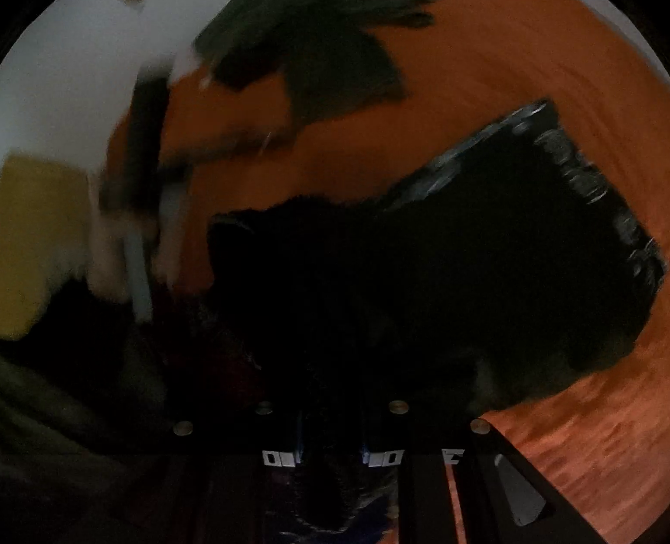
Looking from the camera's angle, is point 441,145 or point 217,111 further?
point 217,111

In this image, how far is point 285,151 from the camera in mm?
363

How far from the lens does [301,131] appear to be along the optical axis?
0.363 meters

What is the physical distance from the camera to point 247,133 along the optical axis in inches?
15.65

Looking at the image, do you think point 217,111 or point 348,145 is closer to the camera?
point 348,145

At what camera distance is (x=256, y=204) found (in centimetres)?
36.1

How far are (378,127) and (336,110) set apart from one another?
79mm

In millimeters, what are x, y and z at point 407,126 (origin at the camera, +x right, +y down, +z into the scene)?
(98, -197, 312)

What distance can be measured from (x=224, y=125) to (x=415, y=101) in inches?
13.49

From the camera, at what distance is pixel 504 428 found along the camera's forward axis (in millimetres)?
236

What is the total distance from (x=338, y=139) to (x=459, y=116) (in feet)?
0.569

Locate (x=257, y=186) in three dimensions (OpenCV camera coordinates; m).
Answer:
(-0.113, -0.127, 0.367)

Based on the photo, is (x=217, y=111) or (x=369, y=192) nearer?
(x=369, y=192)

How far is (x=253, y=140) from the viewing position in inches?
15.36

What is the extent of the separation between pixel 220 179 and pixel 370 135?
0.249 metres

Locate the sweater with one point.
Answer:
[331, 67]

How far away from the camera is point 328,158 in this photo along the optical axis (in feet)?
1.110

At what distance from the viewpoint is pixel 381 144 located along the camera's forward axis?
31.9cm
